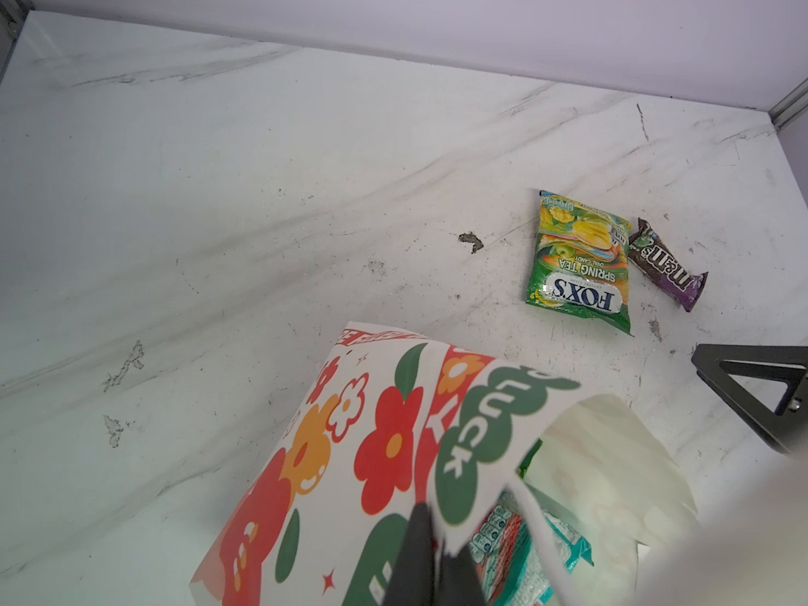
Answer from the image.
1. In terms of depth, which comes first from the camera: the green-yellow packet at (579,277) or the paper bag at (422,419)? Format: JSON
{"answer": "paper bag"}
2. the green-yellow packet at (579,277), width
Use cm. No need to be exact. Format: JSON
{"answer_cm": 12}
